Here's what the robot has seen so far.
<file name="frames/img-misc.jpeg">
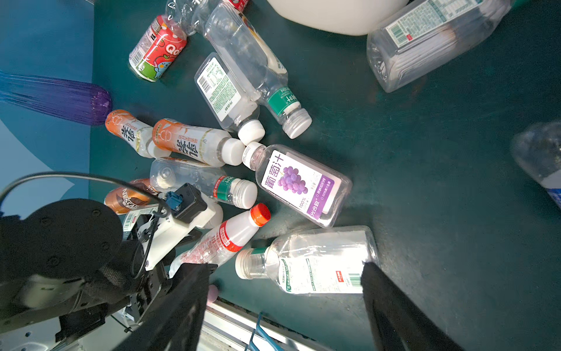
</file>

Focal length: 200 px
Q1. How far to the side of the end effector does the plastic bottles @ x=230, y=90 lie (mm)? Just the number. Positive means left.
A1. 78

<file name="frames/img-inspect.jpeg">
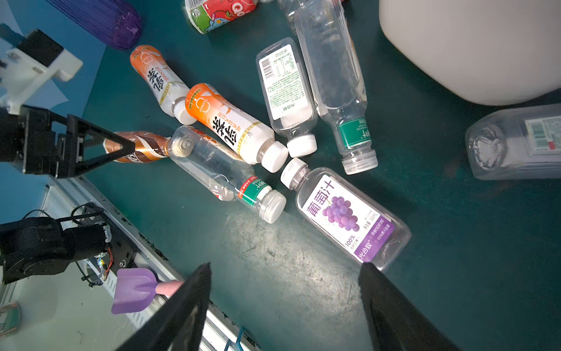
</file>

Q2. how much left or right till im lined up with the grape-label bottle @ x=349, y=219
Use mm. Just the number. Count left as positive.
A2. -80

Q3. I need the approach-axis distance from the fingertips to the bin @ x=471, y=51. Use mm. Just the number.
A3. 135

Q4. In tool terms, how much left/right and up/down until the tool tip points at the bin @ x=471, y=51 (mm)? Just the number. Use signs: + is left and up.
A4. -172, 90

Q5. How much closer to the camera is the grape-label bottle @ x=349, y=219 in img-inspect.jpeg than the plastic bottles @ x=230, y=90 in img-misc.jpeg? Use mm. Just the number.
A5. 82

